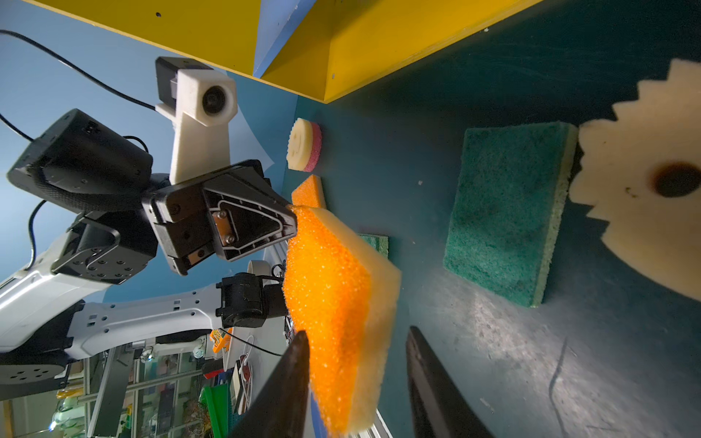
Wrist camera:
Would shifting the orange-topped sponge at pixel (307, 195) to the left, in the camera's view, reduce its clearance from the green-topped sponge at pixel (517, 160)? no
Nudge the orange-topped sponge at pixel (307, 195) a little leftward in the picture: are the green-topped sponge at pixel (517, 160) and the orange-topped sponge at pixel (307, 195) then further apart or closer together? further apart
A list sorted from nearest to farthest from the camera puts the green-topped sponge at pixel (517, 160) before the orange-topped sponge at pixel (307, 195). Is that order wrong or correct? correct
